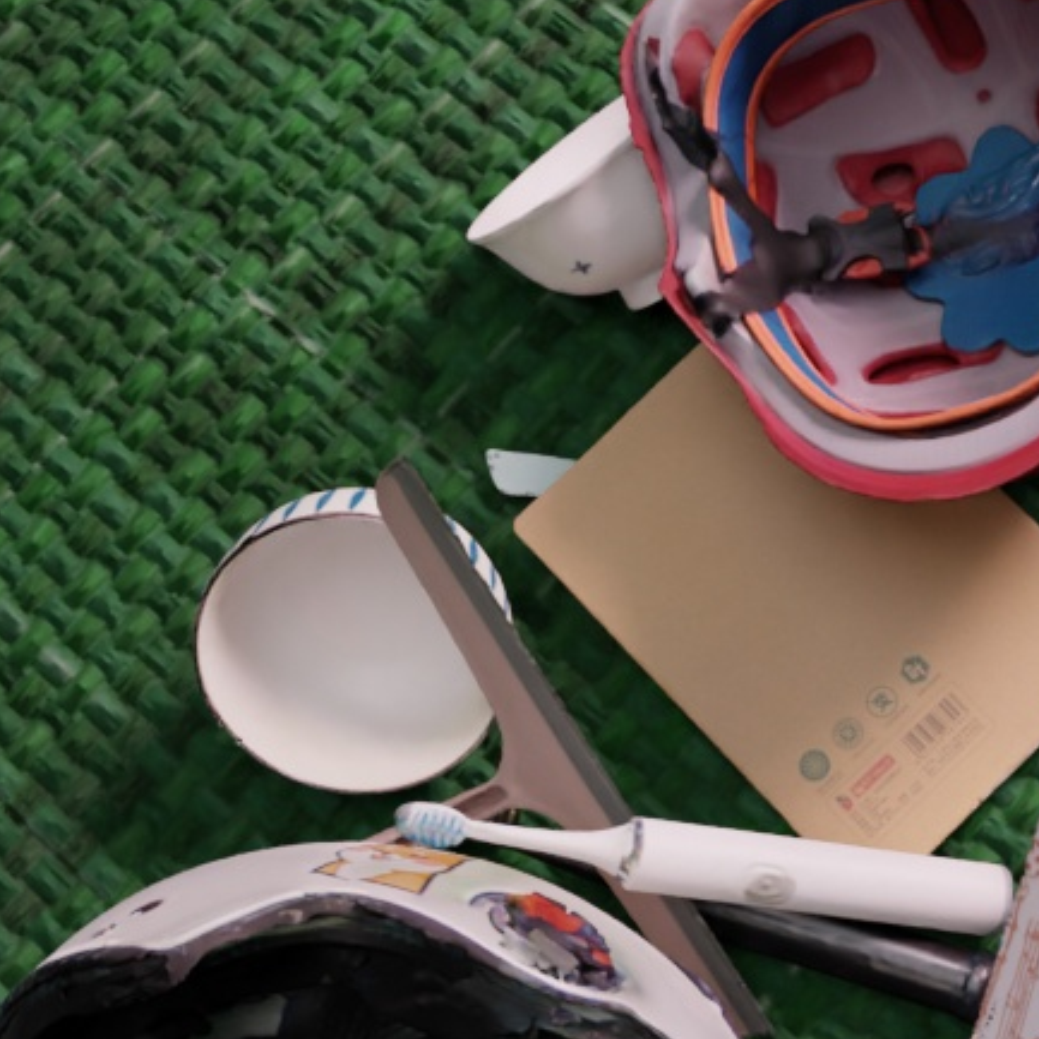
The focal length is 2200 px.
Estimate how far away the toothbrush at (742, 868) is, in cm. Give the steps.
Edges: (396, 821), (1011, 903)
True size across the line of sight ≈ 21.9 cm
Size in pixels = √((1011 − 396)² + (903 − 821)²) = 620 px
Depth = focal length × true size ÷ size in pixels = 2200 × 21.9 ÷ 620 = 77.7 cm
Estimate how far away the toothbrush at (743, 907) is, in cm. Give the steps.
Edges: (445, 810), (991, 974)
True size across the line of sight ≈ 21.2 cm
Size in pixels = √((991 − 445)² + (974 − 810)²) = 570 px
Depth = focal length × true size ÷ size in pixels = 2200 × 21.2 ÷ 570 = 81.8 cm
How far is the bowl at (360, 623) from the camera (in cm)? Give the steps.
Edges: (275, 508), (420, 785)
True size across the line of sight ≈ 11.9 cm
Size in pixels = √((420 − 275)² + (785 − 508)²) = 313 px
Depth = focal length × true size ÷ size in pixels = 2200 × 11.9 ÷ 313 = 83.6 cm
